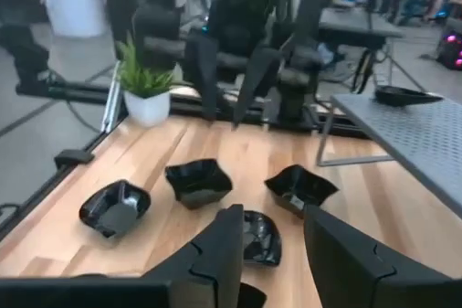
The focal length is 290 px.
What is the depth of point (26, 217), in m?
0.393
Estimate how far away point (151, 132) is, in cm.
60.3
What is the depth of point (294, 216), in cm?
43.9
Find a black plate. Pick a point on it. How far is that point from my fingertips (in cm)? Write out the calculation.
Where the fingertips would meet: pixel (274, 214), depth: about 10.9 cm
Black plate: pixel (200, 182), depth: about 47.4 cm
Forward = object depth - fingertip depth = 47.4 - 10.9 = 36.5 cm
Right of the fingertips: about -8.5 cm
Down from the fingertips: about 1.0 cm
Straight-line distance = sqrt(forward^2 + right^2 + down^2) = sqrt(36.5^2 + (-8.5)^2 + 1.0^2) = 37.5 cm
